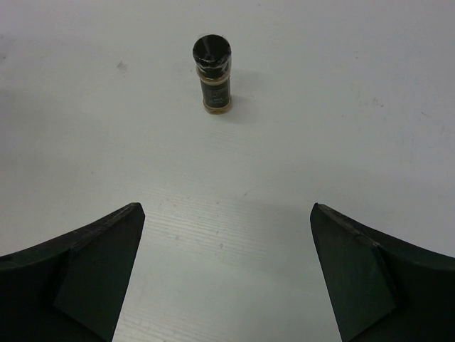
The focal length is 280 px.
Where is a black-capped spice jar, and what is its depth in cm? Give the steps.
Pixel: (212, 53)
Endpoints: (197, 74), (229, 74)
Size in pixels = 229 − 197 = 32 px
Physical size ≈ 3.6 cm
Distance = focal length × physical size ÷ size in pixels = 280 × 3.6 ÷ 32 = 31.5 cm
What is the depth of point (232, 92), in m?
0.394
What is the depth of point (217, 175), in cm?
35.2
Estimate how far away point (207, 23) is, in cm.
44.2
